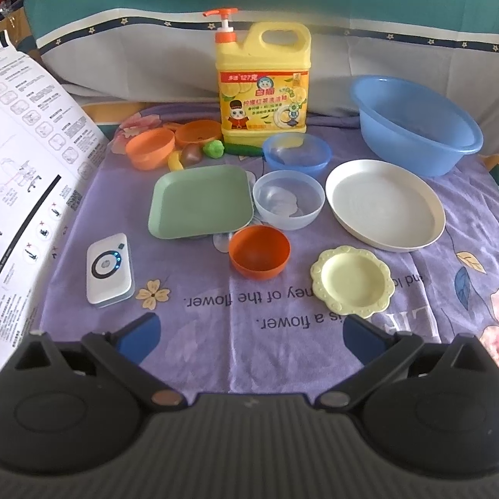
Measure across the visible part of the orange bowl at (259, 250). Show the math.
True size ≈ 6.6 cm
Edge pixels: (228, 252), (290, 252)
Size in pixels = 290 − 228 = 62 px
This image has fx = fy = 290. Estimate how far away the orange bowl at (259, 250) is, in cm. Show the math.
Depth = focal length × true size ÷ size in pixels = 290 × 6.6 ÷ 62 = 30.9 cm
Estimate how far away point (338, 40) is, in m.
0.445
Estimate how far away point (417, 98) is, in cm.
48.4
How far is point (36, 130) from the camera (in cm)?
40.5
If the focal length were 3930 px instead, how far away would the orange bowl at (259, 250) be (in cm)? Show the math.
Depth = focal length × true size ÷ size in pixels = 3930 × 6.6 ÷ 62 = 418.4 cm
